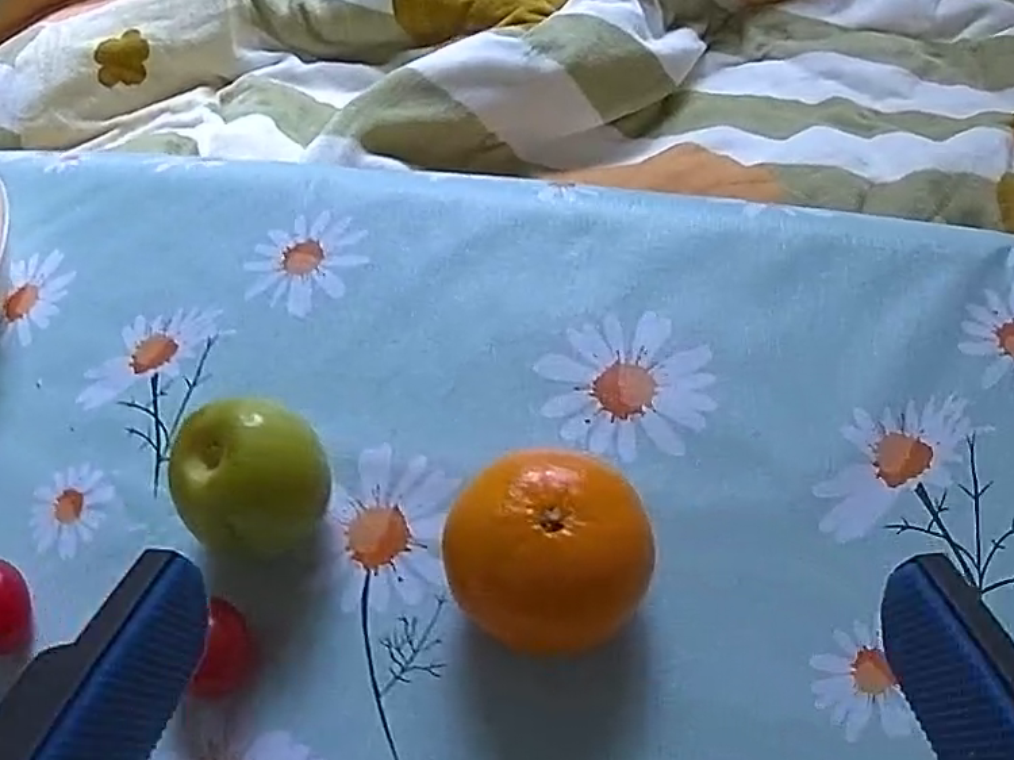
Input: Would taping a card over the right half of the image leave the green apple at (246, 467) mostly uncovered?
Output: yes
Input: Slicing the image top to bottom at a point between the orange at (546, 552) and the green apple at (246, 467), would the orange at (546, 552) be in the right or left half?
Output: right
